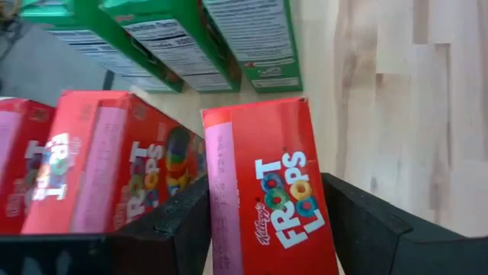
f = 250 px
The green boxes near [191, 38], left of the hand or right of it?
Left.

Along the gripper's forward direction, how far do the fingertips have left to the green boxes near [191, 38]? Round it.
Around 7 centimeters.

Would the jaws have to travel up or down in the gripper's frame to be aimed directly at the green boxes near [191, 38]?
Up.

